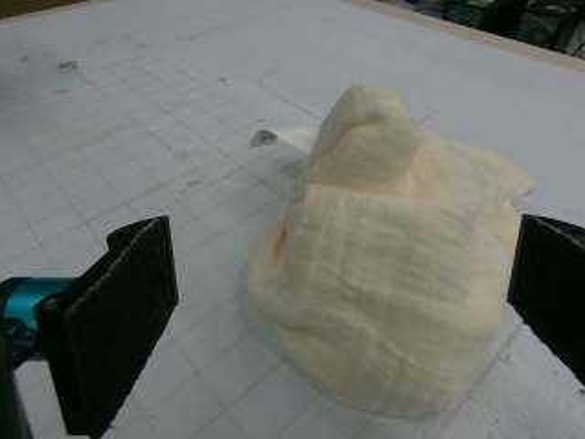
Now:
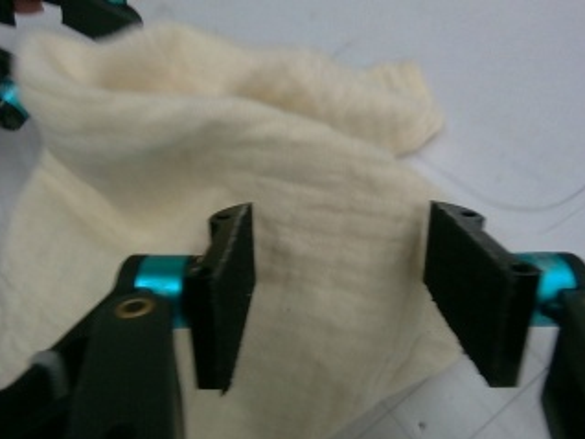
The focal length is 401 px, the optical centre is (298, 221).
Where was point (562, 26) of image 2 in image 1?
[395, 67]
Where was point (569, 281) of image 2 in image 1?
on the gripper
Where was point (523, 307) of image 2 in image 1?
on the gripper
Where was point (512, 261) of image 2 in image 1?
on the gripper
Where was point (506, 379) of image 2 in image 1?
on the gripper
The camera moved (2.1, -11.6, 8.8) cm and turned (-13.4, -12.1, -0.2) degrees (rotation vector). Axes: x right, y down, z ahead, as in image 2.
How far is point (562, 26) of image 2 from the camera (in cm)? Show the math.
Same point in image 1: (395, 67)
Lens distortion: small
Without the rotation = (395, 67) rotated by (13.4, 12.1, 0.2) degrees = (514, -74)
Disparity in y = -74 - 26 = -100 px
Pixels from centre = -74 - 221 = -295 px
Depth = (focal length · move down - pixels from centre · move ahead) / disparity = (401 · (-11.6) - (-295) · 8.8) / (-100) = (-4651.6 - (-2596)) / (-100) = -2055.6 / (-100) = 20.6 cm
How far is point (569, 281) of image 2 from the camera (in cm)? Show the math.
Same point in image 1: it moves with the camera, so can't triangulate
Depth by eye ≈ 7.4 cm
